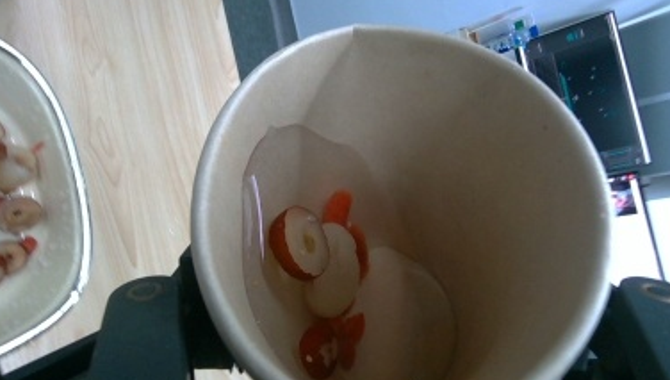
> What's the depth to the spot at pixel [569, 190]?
3.1 inches
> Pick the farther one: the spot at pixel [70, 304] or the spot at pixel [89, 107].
The spot at pixel [89, 107]
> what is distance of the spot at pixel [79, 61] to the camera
13.1 inches
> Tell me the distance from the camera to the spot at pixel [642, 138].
57.1 inches
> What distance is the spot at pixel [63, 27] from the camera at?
12.9 inches
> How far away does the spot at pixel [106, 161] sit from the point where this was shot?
13.2 inches
